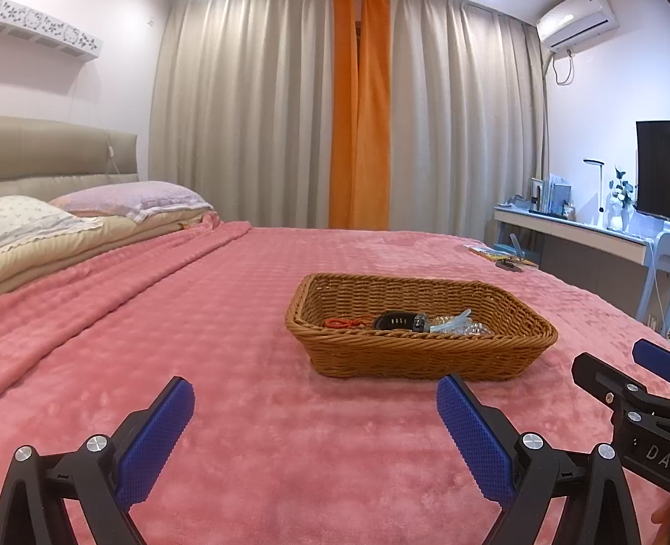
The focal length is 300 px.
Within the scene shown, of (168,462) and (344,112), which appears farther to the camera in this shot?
(344,112)

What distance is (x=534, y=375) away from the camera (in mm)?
283

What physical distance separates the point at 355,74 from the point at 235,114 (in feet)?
2.931

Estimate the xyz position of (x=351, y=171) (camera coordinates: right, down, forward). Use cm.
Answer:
(11.8, -69.1, 200.2)

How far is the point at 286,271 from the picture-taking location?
67.5 centimetres

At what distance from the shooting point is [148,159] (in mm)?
1923

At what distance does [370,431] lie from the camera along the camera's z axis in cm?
21.3

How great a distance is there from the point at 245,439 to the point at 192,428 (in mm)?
45

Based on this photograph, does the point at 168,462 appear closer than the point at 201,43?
Yes

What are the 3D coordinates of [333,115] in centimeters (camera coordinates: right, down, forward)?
(0.5, -108.3, 191.1)

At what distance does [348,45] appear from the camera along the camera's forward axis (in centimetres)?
176.2

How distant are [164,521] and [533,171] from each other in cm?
276.9

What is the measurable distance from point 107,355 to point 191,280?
309 millimetres

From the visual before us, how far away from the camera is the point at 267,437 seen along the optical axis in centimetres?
20.0

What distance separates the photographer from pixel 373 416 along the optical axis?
0.231 meters

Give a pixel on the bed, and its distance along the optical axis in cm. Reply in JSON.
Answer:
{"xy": [228, 362], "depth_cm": 29.9}

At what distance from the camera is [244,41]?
1705 mm

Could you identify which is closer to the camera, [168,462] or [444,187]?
[168,462]
